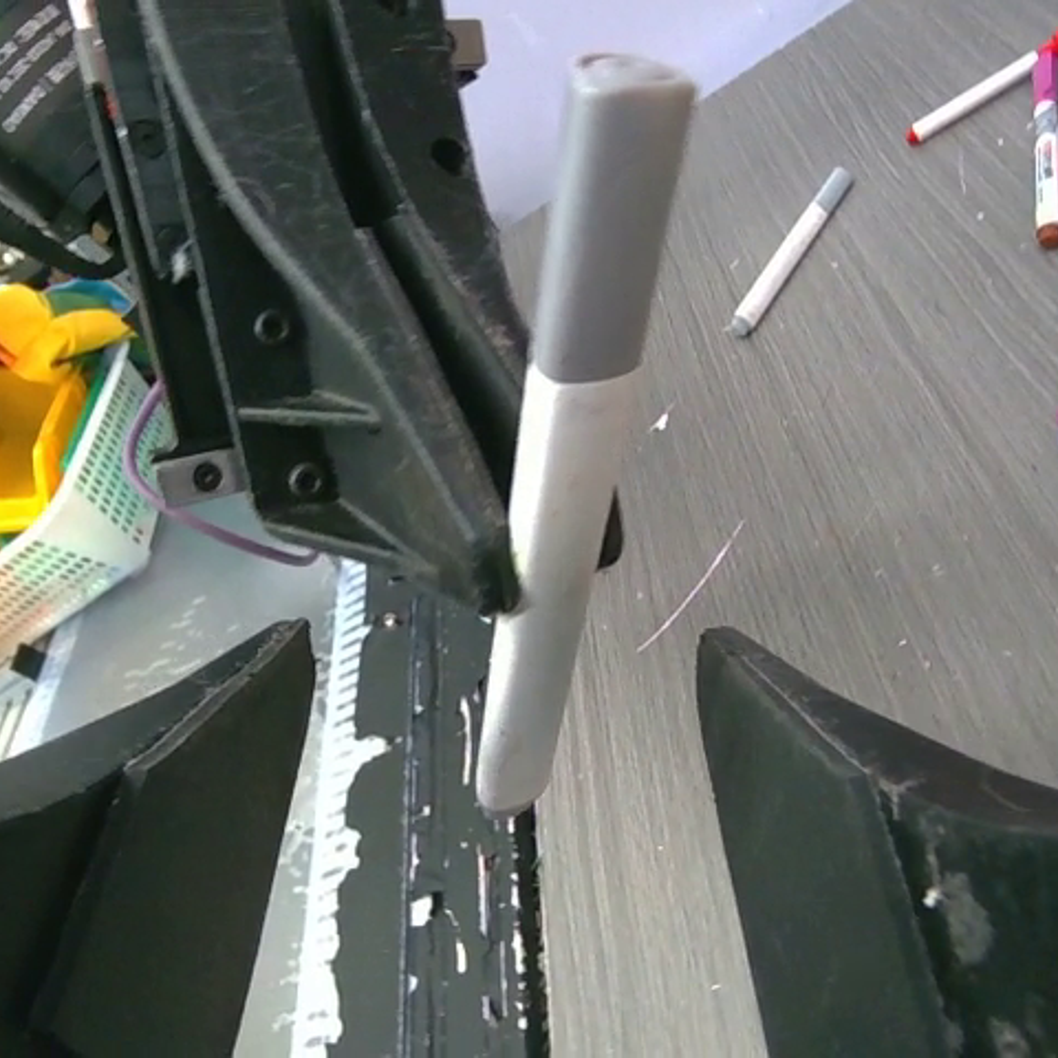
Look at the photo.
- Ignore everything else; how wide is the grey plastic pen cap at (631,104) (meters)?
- 0.01 m
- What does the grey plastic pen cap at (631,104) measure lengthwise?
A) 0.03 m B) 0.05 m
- A) 0.03 m
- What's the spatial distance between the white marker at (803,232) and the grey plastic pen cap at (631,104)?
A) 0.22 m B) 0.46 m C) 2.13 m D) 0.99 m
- B) 0.46 m
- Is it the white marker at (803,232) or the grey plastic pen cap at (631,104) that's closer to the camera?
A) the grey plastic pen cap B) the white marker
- A) the grey plastic pen cap
